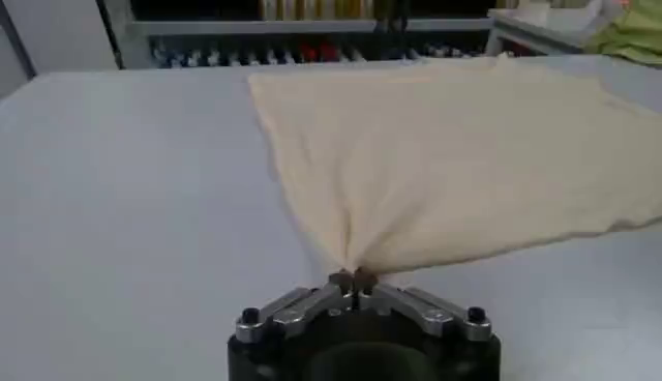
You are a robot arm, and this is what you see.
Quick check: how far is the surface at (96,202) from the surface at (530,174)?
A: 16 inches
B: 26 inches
A: 16 inches
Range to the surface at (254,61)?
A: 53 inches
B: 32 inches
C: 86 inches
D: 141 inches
A: 53 inches
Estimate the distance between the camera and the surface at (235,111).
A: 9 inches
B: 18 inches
B: 18 inches
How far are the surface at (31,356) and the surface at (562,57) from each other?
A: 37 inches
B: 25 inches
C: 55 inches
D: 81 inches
A: 37 inches
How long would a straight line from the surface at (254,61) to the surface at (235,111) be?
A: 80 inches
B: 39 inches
B: 39 inches
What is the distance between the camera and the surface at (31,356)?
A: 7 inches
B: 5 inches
A: 7 inches
